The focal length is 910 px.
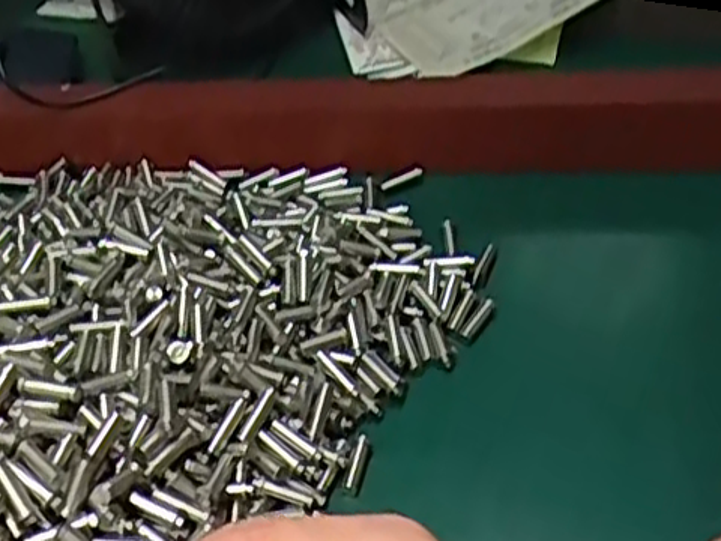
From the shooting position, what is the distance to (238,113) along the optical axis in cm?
44.1

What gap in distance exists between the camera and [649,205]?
400 mm

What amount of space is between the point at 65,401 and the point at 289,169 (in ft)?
0.575

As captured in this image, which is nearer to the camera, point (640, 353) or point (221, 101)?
point (221, 101)

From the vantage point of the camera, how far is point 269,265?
13.83 inches

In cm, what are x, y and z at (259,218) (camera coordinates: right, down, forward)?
(-4.2, -2.2, 38.1)

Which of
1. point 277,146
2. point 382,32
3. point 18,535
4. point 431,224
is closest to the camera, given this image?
point 18,535

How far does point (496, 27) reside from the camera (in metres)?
0.480

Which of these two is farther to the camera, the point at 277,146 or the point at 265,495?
the point at 277,146

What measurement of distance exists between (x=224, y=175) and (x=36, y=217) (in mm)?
89

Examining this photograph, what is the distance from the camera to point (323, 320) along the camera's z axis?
1.112ft

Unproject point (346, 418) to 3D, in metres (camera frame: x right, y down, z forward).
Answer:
(-0.005, 0.053, 0.326)

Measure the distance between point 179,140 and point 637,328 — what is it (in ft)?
0.866

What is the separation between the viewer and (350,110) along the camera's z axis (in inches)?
16.60

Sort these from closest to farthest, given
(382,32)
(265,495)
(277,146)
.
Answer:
1. (265,495)
2. (277,146)
3. (382,32)

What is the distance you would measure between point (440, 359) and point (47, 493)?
146 millimetres

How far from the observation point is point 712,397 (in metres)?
0.541

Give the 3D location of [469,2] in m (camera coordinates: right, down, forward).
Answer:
(0.061, -0.150, 0.514)

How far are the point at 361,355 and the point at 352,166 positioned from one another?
11.7 centimetres

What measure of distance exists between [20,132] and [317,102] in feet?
0.492

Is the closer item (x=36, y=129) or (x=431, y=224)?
(x=431, y=224)

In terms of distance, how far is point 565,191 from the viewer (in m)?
0.416

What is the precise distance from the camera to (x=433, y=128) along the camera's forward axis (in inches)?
16.85
